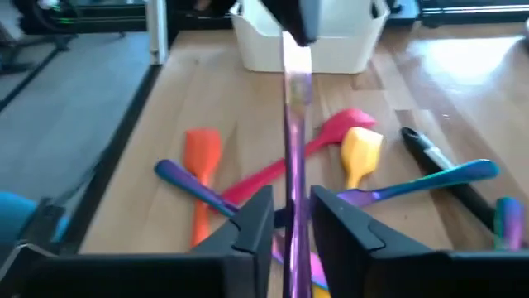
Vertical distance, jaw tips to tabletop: 0.129 m
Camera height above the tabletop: 0.225 m
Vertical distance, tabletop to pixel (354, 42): 0.049 m
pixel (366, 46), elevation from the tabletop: 0.041 m
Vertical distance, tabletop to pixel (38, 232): 0.037 m
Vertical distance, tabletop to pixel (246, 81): 0.000 m
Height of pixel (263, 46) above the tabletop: 0.041 m
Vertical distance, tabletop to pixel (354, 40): 0.051 m
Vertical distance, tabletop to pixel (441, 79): 0.000 m
